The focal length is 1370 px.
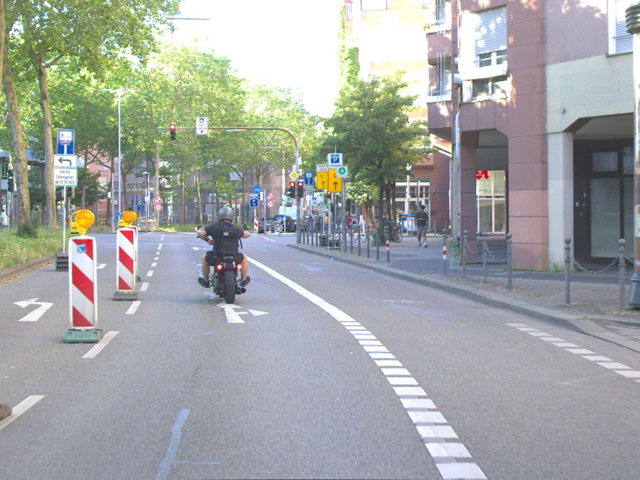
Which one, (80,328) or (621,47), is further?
(621,47)

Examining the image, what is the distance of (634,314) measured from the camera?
760 inches

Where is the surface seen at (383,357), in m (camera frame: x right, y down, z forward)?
(0.68, 1.25, 14.78)

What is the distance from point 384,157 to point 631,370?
1734 inches

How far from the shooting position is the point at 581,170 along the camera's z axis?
101 feet

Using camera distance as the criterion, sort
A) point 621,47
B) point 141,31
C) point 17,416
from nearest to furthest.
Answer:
point 17,416, point 621,47, point 141,31

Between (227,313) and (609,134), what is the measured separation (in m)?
13.3

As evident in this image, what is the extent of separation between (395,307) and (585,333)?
5.27 m

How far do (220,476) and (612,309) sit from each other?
44.9 ft

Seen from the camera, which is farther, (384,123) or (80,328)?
(384,123)

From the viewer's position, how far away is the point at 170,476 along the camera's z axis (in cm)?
814

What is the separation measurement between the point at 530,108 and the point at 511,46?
1.78m

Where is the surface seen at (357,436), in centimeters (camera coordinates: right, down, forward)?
(26, 137, 959)

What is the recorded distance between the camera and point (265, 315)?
68.0 ft

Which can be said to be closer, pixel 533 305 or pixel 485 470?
pixel 485 470

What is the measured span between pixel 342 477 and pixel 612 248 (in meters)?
26.4

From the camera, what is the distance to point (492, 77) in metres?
32.9

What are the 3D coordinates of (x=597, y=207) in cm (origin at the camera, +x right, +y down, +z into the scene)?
(688, -80, 3410)

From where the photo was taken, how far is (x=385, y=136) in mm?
57515

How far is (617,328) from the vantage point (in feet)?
59.9

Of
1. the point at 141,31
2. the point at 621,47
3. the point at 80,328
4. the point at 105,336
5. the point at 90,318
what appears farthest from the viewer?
the point at 141,31

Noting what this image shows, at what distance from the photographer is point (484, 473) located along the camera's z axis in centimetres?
827

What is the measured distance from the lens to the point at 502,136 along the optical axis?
115 feet
